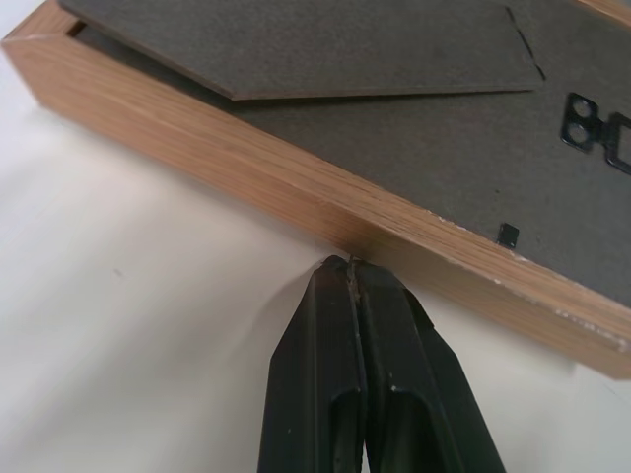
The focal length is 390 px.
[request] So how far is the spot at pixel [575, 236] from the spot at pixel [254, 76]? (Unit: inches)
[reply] ~3.5 in
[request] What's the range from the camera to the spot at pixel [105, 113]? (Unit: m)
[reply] ~0.086 m
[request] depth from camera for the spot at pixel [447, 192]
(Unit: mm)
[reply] ~92 mm
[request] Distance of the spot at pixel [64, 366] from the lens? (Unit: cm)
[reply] ~8.5 cm
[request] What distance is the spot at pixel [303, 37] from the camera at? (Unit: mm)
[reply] ~93 mm
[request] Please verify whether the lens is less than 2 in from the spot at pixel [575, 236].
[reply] No
